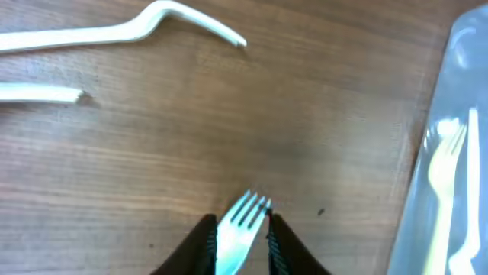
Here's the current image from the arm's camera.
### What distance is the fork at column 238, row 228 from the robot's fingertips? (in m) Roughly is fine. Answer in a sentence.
I estimate 0.06 meters.

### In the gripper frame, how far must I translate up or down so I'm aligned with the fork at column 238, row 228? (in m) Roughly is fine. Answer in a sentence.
You'd move 0.05 meters down.

